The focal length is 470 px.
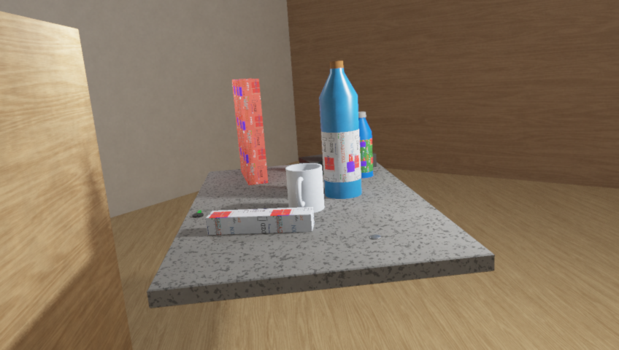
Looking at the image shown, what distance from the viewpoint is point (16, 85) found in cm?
99.8

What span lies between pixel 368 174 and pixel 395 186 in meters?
0.121

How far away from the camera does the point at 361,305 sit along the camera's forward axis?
80.98 inches

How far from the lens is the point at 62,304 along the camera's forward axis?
1.120 metres

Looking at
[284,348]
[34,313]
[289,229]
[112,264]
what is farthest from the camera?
[284,348]

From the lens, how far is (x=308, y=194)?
3.212 ft

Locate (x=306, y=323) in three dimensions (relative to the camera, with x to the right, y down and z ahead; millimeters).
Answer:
(-14, 620, 1946)

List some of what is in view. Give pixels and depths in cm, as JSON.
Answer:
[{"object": "box", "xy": [250, 130], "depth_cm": 124.1}, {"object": "bottle", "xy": [340, 135], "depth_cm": 104.5}, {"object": "mug", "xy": [305, 186], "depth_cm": 97.5}]

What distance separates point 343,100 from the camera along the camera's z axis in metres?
1.028

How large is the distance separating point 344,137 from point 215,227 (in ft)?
1.157

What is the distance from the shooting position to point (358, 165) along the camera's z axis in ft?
3.541

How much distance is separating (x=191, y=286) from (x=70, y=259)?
0.663 metres

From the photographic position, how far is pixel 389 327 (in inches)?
73.71

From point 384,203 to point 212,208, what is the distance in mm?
393

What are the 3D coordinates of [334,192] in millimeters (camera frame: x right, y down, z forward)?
(58, 40, 1080)

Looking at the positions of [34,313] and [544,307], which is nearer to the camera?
[34,313]

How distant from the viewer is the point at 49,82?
3.785 feet

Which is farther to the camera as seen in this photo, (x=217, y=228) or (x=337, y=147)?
(x=337, y=147)
